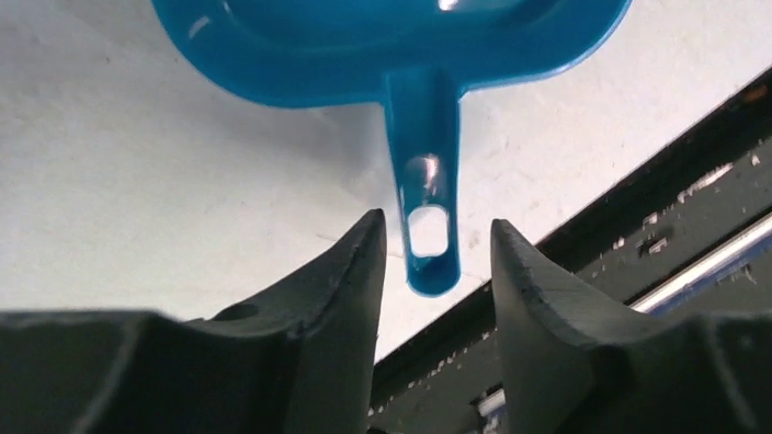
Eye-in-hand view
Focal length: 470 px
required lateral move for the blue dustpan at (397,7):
Left.
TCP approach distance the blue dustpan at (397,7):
39 mm.
